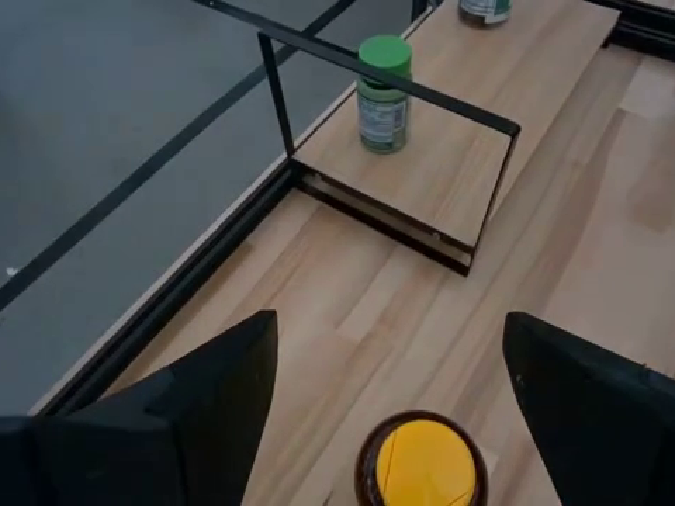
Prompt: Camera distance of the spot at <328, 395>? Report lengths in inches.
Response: About 14.5 inches.

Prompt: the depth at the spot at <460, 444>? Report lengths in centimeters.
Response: About 21.7 centimeters.

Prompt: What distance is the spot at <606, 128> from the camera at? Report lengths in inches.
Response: About 19.6 inches.

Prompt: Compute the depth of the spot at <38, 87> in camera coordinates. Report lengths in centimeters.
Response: About 218.1 centimeters.

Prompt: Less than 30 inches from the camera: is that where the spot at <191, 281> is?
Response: Yes.

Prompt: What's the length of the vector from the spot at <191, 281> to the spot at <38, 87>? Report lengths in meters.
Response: About 2.305 meters.

